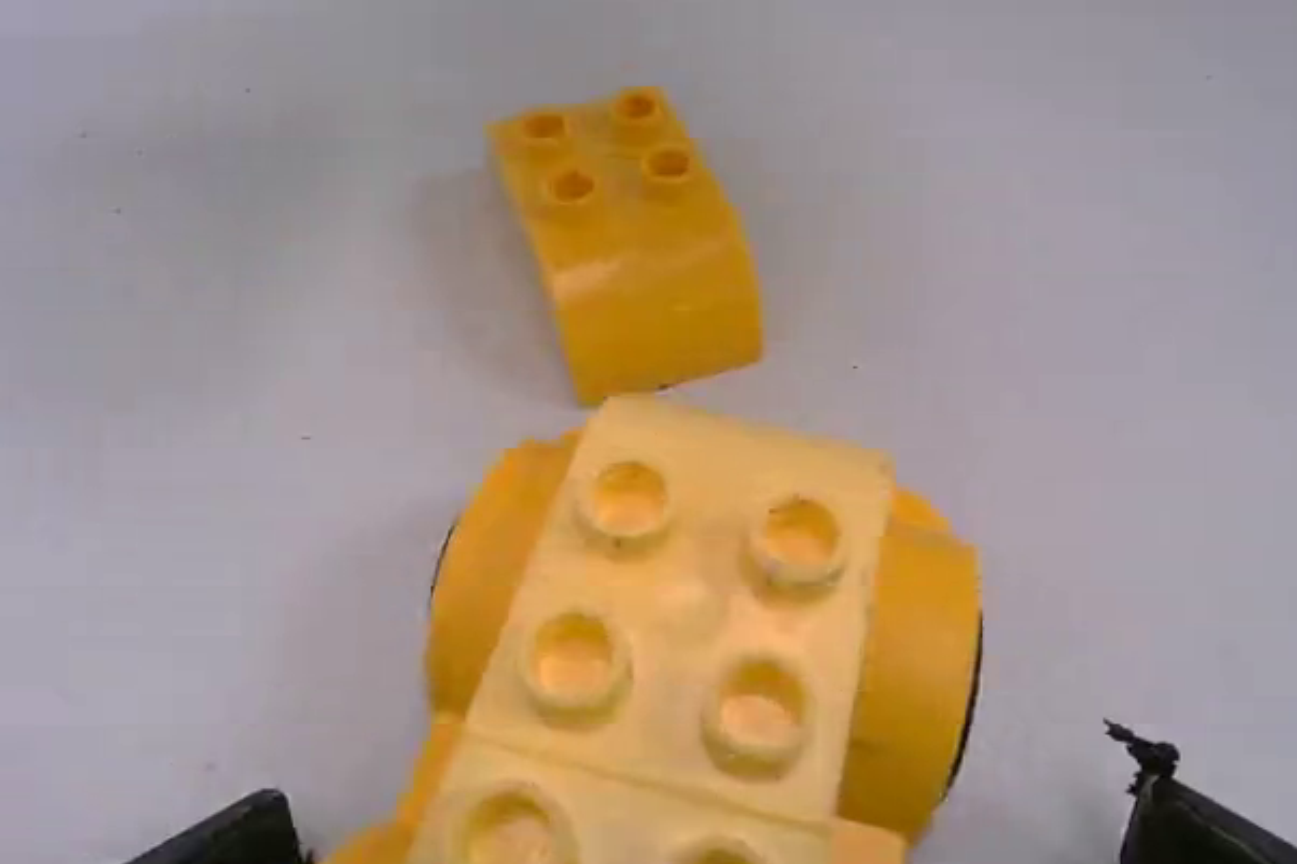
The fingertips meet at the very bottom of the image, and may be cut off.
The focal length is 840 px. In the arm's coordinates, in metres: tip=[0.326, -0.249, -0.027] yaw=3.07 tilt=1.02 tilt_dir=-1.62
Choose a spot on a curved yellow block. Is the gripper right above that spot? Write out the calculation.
Curved yellow block: pixel (649, 246)
Going straight down, the gripper lands at: (712, 830)
Error right in the image ≈ -0.008 m
Error up in the image ≈ 0.081 m
Image right, in the arm's axes = (cos(yaw), sin(yaw)) = (cos(3.07), sin(3.07)) = (-0.997, 0.072)
Image up, in the arm's axes = (-sin(yaw), cos(yaw)) = (-0.072, -0.997)
Move = error right × image right + error up × image up = -0.008 × (-0.997, 0.072) + 0.081 × (-0.072, -0.997) = (0.002, -0.081) m
New position = tip + move = (0.326, -0.249) + (0.002, -0.081) = (0.328, -0.330) m
Length of the move = √(0.002² + (-0.081)²) = 0.081 m
Lined up (within 0.02 m)? 0.081 ≥ 0.02, so no
